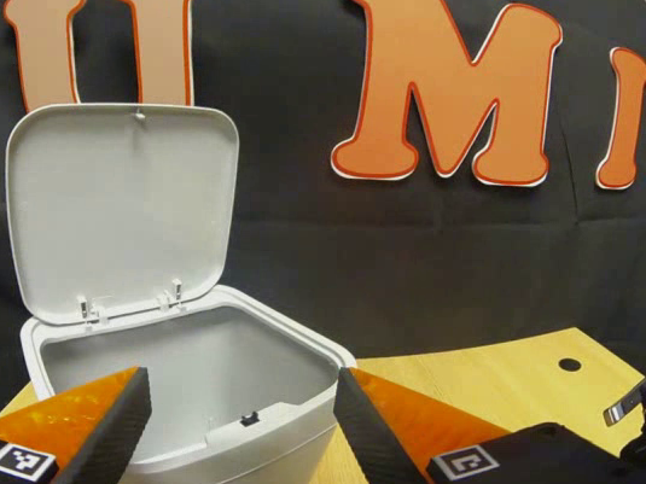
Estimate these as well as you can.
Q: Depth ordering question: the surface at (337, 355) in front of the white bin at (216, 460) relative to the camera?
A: Nope.
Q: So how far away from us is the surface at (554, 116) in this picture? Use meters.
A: Approximately 0.516 meters.
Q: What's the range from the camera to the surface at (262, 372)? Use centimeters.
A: Approximately 39.4 centimeters.
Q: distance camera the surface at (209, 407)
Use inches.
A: Approximately 18.0 inches.
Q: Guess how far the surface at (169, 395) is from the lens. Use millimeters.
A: Approximately 400 millimeters.
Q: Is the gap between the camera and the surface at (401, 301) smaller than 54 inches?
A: Yep.
